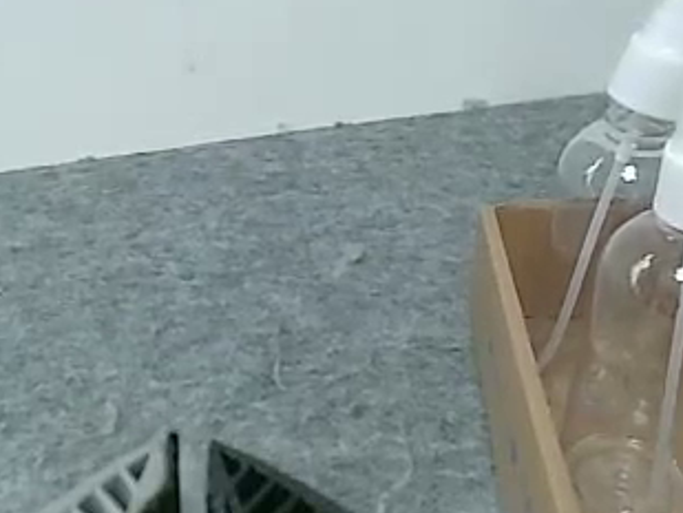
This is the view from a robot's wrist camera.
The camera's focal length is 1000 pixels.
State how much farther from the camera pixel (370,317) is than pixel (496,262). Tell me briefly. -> By about 58 millimetres.
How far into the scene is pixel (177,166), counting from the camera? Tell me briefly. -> 474 millimetres from the camera.
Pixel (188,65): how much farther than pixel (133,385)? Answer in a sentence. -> It's 119 millimetres farther away.
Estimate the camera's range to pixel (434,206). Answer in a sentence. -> That's 445 millimetres.
